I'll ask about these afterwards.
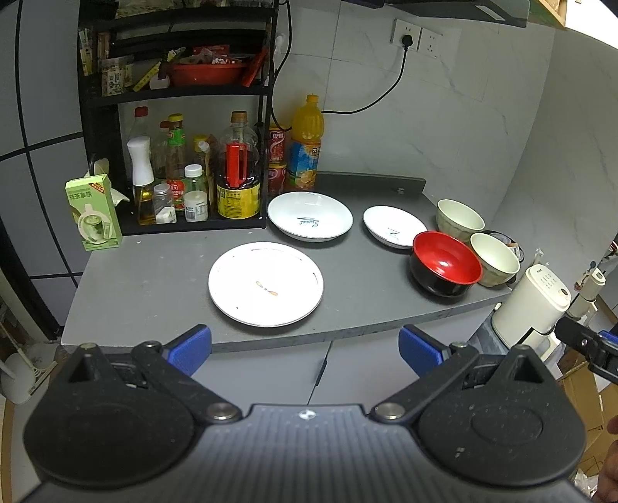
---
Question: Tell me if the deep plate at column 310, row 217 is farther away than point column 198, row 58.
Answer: yes

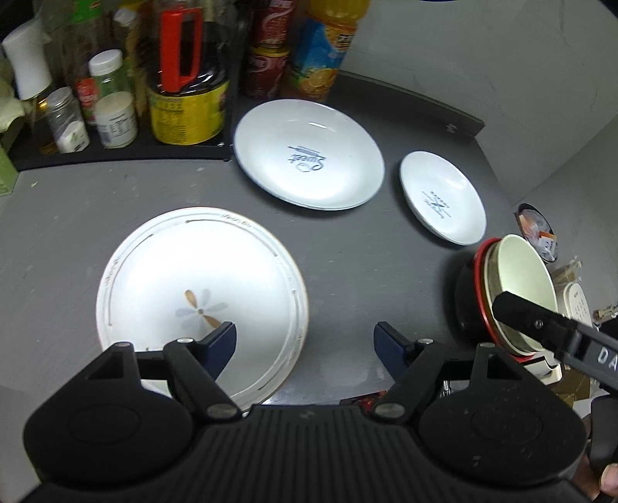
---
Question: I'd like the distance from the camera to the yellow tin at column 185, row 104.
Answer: 25.7 centimetres

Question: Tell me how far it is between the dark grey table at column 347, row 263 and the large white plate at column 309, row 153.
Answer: 16.6 centimetres

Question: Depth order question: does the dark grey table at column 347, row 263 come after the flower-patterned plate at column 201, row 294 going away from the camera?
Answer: yes

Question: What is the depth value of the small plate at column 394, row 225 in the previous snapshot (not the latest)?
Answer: 73.4 centimetres

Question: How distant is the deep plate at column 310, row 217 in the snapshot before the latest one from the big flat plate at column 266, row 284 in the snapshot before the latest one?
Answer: 26.1 centimetres

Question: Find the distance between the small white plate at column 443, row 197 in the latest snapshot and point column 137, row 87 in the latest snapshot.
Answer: 47.5 centimetres

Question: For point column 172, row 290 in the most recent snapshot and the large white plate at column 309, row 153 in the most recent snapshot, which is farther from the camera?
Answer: the large white plate at column 309, row 153 in the most recent snapshot

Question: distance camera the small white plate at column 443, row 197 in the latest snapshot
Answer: 43.1 centimetres

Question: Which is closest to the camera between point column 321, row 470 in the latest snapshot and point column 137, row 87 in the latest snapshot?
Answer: point column 321, row 470 in the latest snapshot

